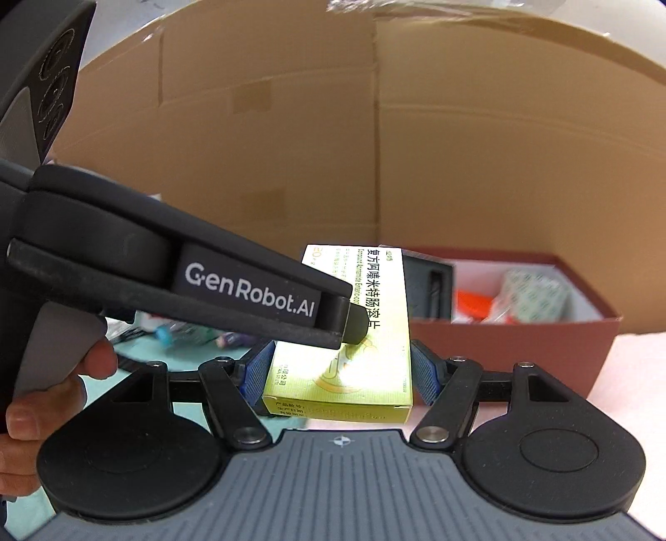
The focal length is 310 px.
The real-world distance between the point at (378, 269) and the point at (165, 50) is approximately 19 inches.
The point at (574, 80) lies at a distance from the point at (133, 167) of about 26 inches.
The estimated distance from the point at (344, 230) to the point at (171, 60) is 15 inches.
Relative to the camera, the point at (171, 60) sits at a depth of 13 inches.
